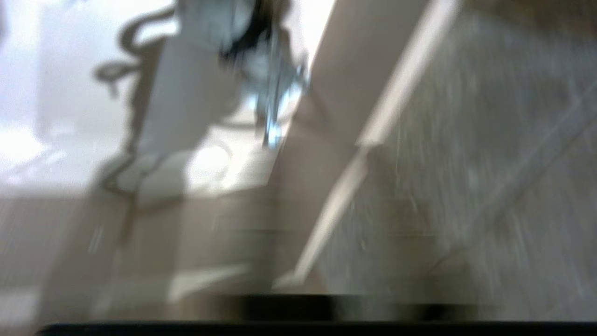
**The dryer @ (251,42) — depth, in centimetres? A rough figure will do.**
Roughly 26 centimetres from the viewpoint.

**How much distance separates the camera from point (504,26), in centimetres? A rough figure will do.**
Approximately 25 centimetres.

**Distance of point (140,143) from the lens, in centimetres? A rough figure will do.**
Its depth is about 26 centimetres.

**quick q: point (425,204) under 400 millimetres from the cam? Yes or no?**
yes

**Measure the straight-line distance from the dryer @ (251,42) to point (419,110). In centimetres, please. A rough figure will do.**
That's roughly 19 centimetres.

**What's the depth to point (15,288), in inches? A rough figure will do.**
It's about 9 inches away.

